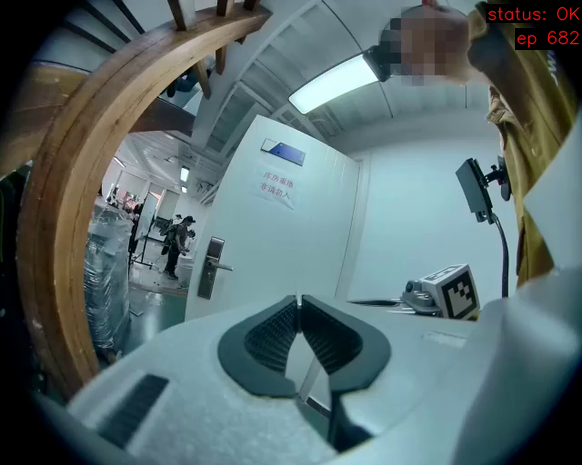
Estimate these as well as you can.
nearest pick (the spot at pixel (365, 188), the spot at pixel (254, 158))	spot at pixel (254, 158)
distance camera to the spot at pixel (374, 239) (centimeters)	80.1
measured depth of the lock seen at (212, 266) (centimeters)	64.9
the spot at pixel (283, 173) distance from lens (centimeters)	80.6
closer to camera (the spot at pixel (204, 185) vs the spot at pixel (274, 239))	spot at pixel (274, 239)
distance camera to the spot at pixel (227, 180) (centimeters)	70.4
